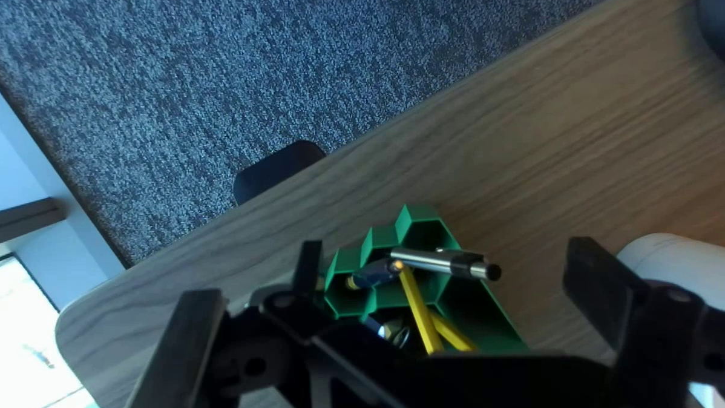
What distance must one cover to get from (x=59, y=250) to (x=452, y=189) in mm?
1083

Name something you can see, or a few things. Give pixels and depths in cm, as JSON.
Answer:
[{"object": "silver pen", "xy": [423, 258], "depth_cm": 19.4}, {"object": "dark pen", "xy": [376, 273], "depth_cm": 21.6}, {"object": "holder", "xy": [348, 259], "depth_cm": 25.4}]

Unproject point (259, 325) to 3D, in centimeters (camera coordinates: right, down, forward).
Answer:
(-2.6, 3.0, 11.1)

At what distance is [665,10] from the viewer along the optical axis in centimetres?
24.4

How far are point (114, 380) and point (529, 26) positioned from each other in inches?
37.35

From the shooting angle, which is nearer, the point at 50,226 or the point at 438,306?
the point at 438,306

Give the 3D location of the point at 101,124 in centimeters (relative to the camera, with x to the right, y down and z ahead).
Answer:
(-57.3, -17.5, 98.3)

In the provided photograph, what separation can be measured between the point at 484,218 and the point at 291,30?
0.801 metres

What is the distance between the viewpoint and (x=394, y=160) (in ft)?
0.864

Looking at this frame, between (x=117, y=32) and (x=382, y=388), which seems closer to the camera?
(x=382, y=388)

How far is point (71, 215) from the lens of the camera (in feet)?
3.326

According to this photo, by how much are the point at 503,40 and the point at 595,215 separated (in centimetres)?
77.0

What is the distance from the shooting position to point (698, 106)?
25.3cm

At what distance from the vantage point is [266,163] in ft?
0.971

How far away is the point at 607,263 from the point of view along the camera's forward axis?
5.38 inches

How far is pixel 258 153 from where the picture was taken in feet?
3.256

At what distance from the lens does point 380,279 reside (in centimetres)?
21.7
